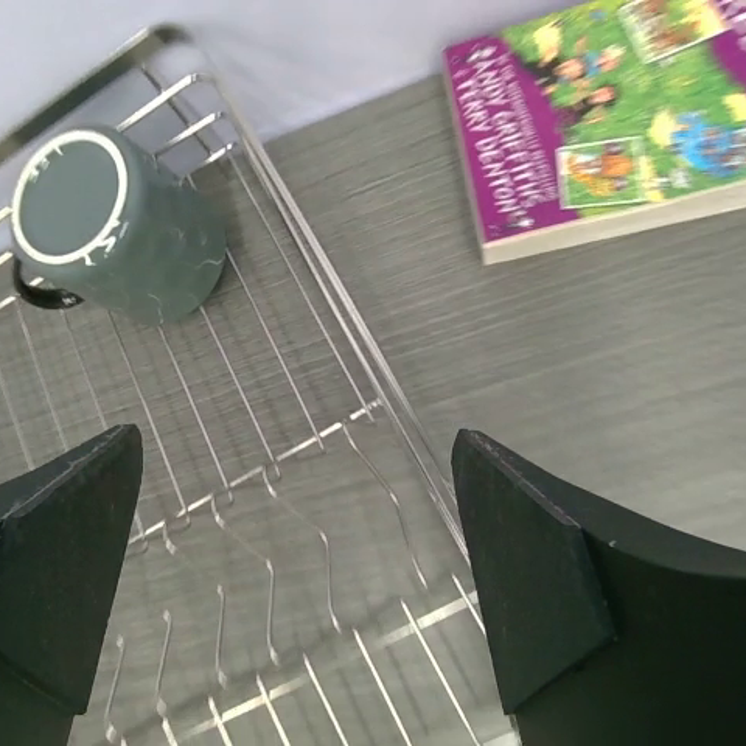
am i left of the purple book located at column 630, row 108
yes
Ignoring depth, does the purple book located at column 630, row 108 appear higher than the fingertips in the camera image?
yes
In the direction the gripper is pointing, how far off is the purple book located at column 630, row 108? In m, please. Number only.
0.226
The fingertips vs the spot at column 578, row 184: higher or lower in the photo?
lower
